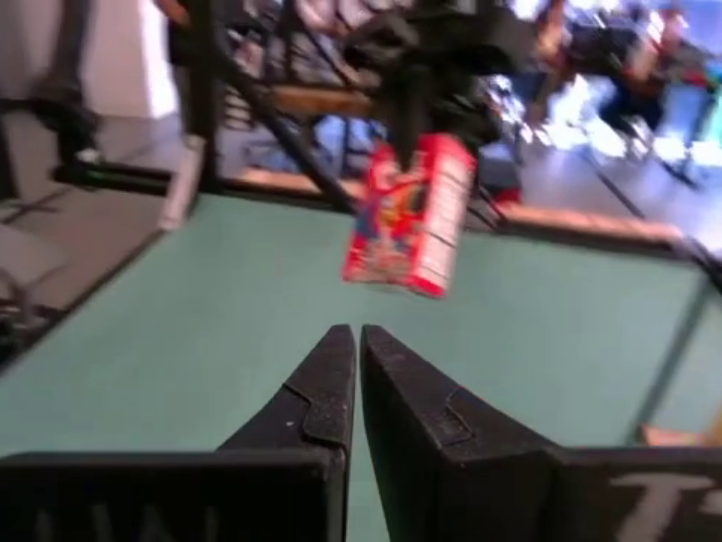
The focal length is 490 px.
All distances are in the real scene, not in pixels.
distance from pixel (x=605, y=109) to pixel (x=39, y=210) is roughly 420.0 centimetres
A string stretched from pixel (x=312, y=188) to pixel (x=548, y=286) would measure 38.9 centimetres.
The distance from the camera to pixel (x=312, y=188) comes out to 80.6 centimetres.
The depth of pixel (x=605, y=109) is 415.8 centimetres.
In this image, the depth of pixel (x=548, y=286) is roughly 63.4 centimetres.
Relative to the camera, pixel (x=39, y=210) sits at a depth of 261.7 centimetres.
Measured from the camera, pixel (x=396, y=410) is 7.5 centimetres away.
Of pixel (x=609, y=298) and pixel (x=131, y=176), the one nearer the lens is pixel (x=609, y=298).
